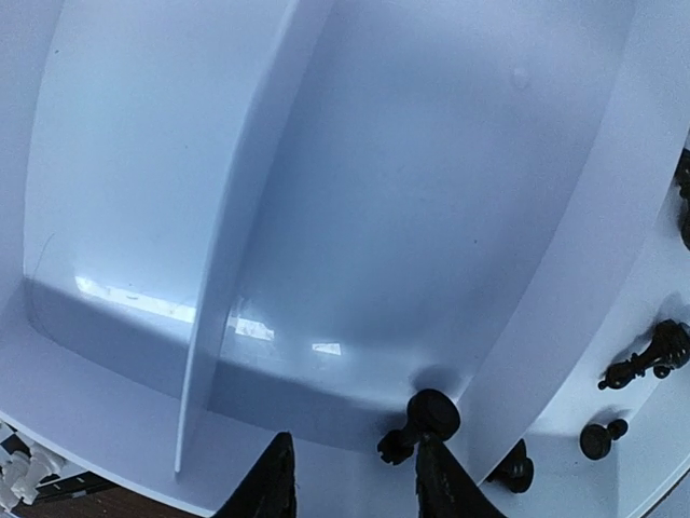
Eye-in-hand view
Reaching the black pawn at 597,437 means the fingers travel 10 centimeters right, 3 centimeters down and 1 centimeter forward.
